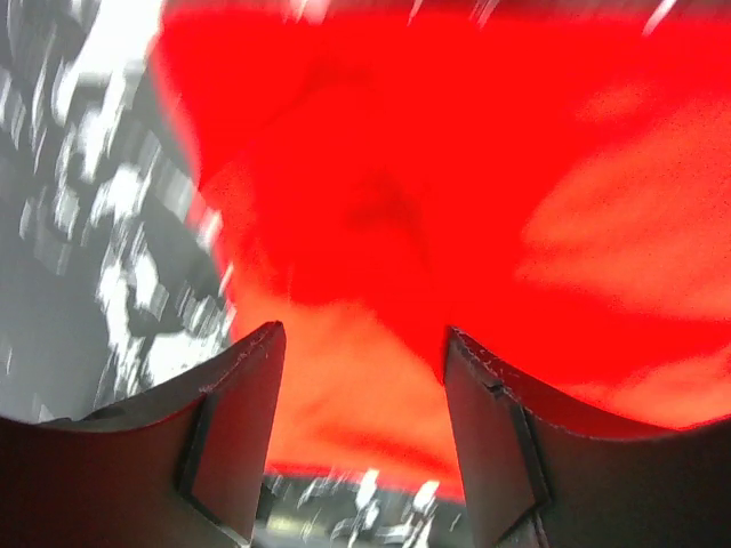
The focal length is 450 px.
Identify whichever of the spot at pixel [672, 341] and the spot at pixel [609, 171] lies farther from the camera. The spot at pixel [672, 341].
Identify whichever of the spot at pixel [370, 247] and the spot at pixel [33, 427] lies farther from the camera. The spot at pixel [370, 247].
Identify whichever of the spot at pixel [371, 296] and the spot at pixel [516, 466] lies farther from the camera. The spot at pixel [371, 296].
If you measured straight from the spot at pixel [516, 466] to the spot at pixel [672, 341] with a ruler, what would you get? Around 0.123 meters.
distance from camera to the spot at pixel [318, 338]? Around 0.182 meters.
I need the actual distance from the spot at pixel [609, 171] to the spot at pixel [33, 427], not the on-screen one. Around 0.146 meters.
